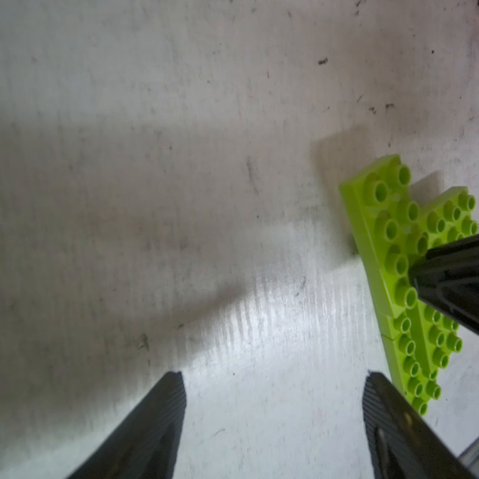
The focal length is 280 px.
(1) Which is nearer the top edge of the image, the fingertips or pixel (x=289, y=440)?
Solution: The fingertips
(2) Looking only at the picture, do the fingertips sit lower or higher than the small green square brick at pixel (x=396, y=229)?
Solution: Lower
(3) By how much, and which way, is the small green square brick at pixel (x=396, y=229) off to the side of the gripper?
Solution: Right 0.063m
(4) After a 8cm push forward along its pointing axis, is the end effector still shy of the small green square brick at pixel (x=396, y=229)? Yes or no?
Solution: No
